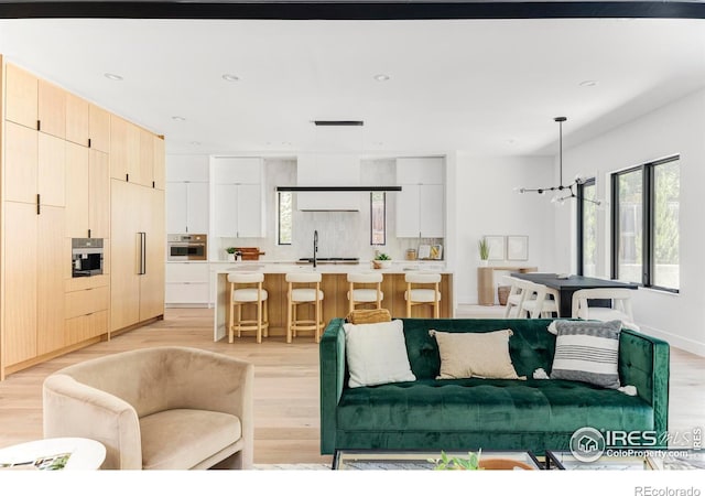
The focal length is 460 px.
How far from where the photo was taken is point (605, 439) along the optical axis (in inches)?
90.3

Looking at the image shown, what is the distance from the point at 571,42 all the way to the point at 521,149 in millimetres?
4613

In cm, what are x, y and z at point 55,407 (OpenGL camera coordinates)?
(-116, -62, -178)

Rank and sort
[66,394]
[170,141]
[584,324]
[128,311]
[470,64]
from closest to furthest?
1. [66,394]
2. [584,324]
3. [470,64]
4. [128,311]
5. [170,141]

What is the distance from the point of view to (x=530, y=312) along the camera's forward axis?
18.7 ft

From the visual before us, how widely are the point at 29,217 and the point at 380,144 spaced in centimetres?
513

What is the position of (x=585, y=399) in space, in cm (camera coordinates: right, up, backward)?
(124, -80, -242)

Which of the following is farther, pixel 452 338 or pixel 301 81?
pixel 301 81

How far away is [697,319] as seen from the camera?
4.99 meters

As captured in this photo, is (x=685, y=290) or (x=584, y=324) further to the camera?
(x=685, y=290)

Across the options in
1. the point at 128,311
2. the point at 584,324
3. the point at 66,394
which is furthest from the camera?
the point at 128,311

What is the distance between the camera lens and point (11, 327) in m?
4.18

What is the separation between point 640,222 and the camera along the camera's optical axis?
20.6 ft

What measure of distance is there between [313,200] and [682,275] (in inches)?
212

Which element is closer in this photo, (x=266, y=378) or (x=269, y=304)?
(x=266, y=378)

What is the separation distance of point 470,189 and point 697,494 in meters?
8.54

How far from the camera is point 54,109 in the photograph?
475cm

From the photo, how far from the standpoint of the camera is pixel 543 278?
5.49m

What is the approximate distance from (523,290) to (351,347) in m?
3.54

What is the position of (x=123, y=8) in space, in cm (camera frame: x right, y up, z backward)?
(-105, 110, -210)

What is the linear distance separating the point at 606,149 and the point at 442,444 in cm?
618

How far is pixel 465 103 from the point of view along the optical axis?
546 centimetres

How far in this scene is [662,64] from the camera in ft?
13.7
